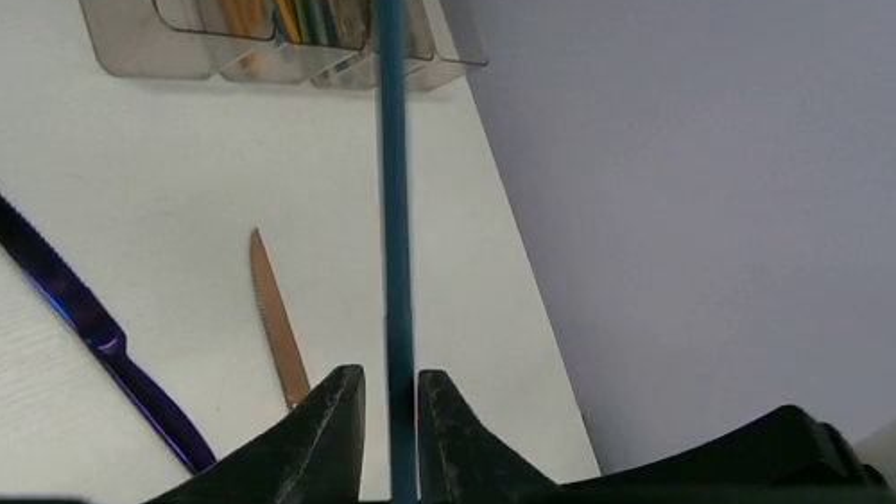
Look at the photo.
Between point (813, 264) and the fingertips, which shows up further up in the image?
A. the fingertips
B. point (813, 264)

B. point (813, 264)

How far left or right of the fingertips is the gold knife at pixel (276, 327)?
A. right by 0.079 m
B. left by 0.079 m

B. left by 0.079 m

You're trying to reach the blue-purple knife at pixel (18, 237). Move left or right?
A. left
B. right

A. left

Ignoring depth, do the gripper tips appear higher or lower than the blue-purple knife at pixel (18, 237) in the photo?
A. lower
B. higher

A. lower

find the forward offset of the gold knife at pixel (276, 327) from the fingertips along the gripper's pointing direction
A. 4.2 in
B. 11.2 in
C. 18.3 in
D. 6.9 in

D. 6.9 in

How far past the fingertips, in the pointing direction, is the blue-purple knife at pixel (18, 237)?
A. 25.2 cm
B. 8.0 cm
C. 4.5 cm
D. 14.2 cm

D. 14.2 cm

